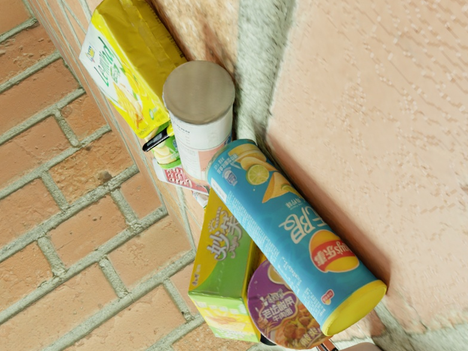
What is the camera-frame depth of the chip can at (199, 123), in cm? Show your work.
Edges: (200, 60), (200, 185)
Physical size across the line of sight ≈ 14.6 cm
Apparent size = 185 - 60 = 125 px
Focal length ≈ 550 px
Depth = focal length · physical size / apparent size = 550 · 14.6 / 125 = 64.2 cm
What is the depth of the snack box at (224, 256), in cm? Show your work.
Edges: (216, 194), (216, 336)
Physical size across the line of sight ≈ 19.4 cm
Apparent size = 336 - 194 = 142 px
Depth = focal length · physical size / apparent size = 550 · 19.4 / 142 = 75.1 cm
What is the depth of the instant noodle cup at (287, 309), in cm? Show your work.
Edges: (257, 267), (319, 345)
Physical size across the line of sight ≈ 12.2 cm
Apparent size = √((319 - 257)² + (345 - 267)²) = 100 px
Depth = focal length · physical size / apparent size = 550 · 12.2 / 100 = 67.1 cm
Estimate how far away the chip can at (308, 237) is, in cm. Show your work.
Edges: (215, 155), (364, 317)
Physical size across the line of sight ≈ 22.0 cm
Apparent size = √((364 - 215)² + (317 - 155)²) = 220 px
Depth = focal length · physical size / apparent size = 550 · 22.0 / 220 = 55.0 cm
